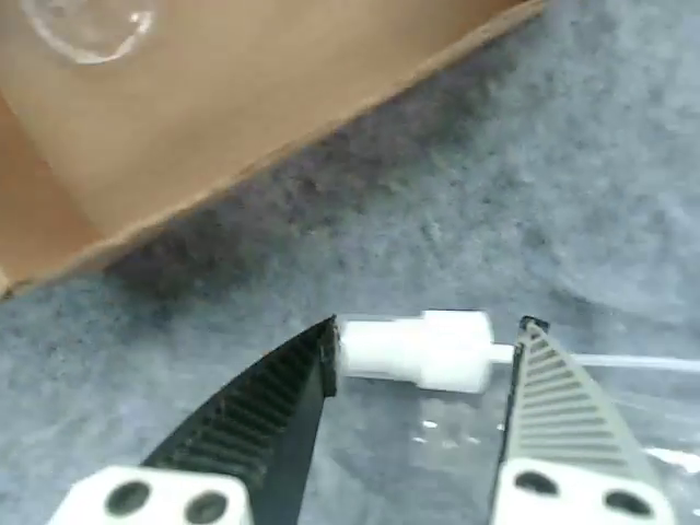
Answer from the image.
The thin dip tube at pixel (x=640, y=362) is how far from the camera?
Close to 15.1 cm.

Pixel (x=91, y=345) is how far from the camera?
Close to 14.9 cm.

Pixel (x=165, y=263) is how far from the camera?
Close to 14.5 cm.

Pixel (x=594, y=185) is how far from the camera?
Close to 14.3 cm.

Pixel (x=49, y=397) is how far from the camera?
Close to 15.1 cm.

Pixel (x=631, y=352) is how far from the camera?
Close to 15.0 cm.

